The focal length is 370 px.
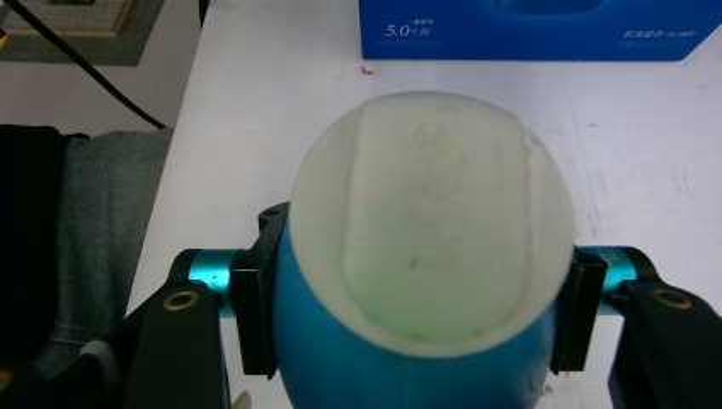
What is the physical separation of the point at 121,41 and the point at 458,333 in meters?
1.486

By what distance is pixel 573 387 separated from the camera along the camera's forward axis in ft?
0.648

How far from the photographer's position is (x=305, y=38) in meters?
0.309

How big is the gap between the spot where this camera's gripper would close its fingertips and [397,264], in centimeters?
5.0

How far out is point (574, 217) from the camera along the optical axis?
23.5 cm

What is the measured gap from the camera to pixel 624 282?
3.12 inches

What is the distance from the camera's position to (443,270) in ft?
0.205

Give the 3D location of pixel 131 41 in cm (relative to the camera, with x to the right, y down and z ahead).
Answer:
(-74.0, -52.5, 118.8)

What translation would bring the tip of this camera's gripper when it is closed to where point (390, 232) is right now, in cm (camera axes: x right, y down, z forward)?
(-0.4, -0.2, -4.8)

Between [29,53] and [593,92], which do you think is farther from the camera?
[29,53]

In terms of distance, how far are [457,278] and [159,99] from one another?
4.026ft

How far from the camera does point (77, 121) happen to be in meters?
1.071

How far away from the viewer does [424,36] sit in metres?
0.269

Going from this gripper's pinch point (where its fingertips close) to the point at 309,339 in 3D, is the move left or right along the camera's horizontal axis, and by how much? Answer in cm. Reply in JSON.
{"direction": "left", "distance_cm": 1.8}

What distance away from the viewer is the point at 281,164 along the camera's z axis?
0.262 m

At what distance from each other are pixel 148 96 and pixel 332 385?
1.247 metres

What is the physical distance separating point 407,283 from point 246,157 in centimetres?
22.8

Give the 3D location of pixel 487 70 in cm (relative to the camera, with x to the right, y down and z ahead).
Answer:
(9.8, -10.3, 28.4)

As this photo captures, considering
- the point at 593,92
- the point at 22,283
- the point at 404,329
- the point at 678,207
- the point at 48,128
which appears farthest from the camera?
the point at 48,128

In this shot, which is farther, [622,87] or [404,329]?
[622,87]

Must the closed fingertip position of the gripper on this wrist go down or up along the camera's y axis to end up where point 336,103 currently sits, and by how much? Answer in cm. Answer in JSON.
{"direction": "up", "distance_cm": 8.3}

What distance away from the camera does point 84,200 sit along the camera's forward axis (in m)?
0.359

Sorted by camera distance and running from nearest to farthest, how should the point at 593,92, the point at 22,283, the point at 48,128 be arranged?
the point at 593,92, the point at 22,283, the point at 48,128

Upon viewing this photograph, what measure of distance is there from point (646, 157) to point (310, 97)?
0.787ft

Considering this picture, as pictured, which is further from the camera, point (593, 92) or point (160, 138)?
point (160, 138)

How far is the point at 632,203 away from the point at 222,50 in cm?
32.7

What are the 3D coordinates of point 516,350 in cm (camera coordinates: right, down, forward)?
(2.8, 2.6, 6.6)
